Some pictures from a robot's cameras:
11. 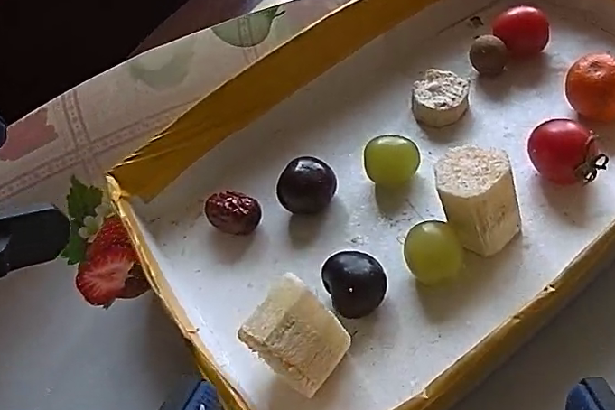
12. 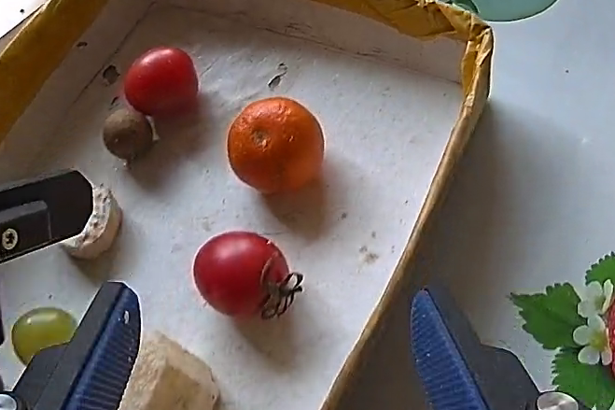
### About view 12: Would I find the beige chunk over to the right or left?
left

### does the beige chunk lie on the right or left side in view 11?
right

